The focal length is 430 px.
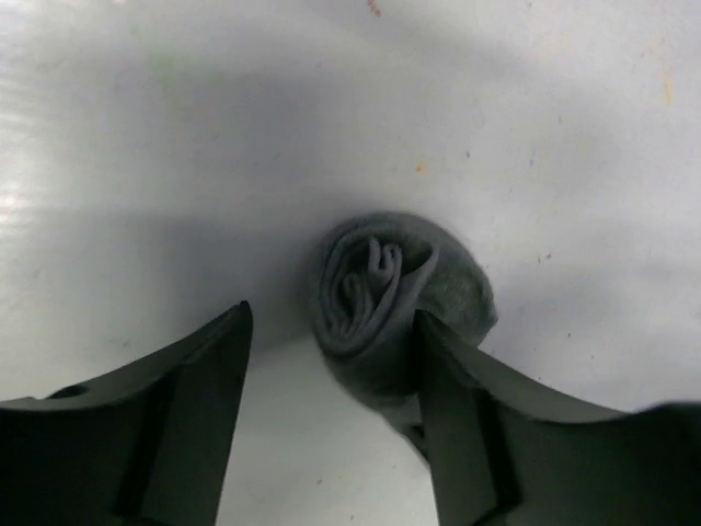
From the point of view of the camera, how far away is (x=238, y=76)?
0.12 m

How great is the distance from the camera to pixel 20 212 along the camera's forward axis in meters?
0.11

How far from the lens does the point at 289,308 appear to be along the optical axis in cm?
16.1

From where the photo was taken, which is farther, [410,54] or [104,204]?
[410,54]

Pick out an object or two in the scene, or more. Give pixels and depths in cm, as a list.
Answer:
- dark grey rolled sock [394, 296]: 14.4 cm

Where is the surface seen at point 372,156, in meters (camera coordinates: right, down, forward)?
(0.008, -0.038, 0.150)

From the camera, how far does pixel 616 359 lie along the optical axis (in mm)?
292

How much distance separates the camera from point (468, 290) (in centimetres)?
16.6

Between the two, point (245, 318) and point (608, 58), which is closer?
point (245, 318)

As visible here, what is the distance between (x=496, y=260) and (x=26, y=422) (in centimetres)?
18.6

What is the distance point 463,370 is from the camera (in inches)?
3.54

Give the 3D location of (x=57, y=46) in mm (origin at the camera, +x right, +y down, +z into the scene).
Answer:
(-70, -53, 102)

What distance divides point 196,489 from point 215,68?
0.11 meters

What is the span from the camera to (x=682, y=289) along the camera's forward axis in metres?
0.29

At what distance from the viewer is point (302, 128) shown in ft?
0.45

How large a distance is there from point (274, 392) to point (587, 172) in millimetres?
175

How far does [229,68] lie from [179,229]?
0.05 m

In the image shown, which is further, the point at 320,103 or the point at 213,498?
the point at 320,103
